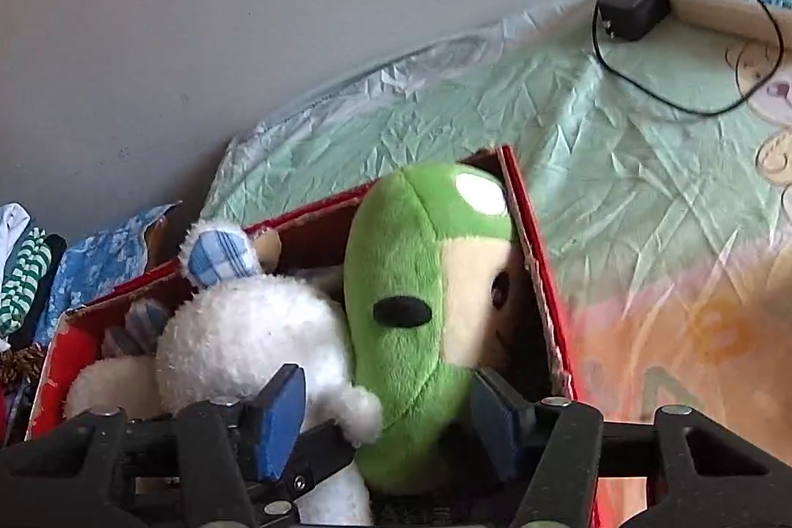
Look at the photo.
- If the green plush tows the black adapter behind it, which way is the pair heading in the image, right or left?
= left
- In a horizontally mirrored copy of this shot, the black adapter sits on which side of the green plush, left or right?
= left
